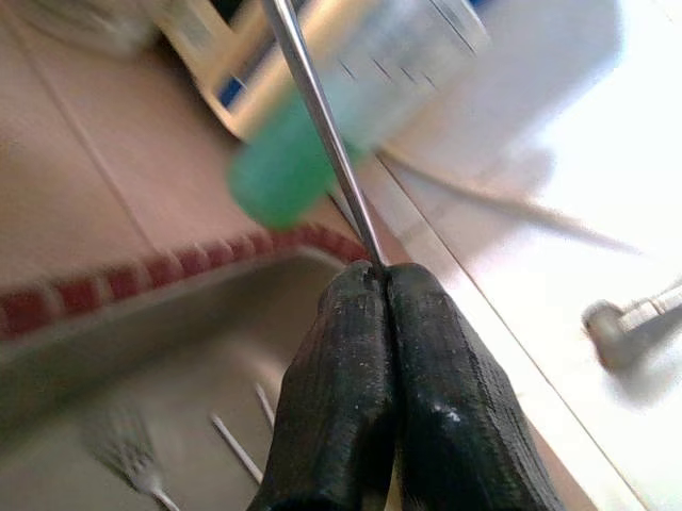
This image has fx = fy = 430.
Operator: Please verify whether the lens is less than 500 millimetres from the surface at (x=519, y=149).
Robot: Yes
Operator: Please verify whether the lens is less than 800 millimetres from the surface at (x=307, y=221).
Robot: Yes
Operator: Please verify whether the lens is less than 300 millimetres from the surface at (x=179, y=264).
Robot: Yes
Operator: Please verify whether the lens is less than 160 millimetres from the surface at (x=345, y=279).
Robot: Yes
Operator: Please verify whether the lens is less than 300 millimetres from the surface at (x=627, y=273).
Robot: No
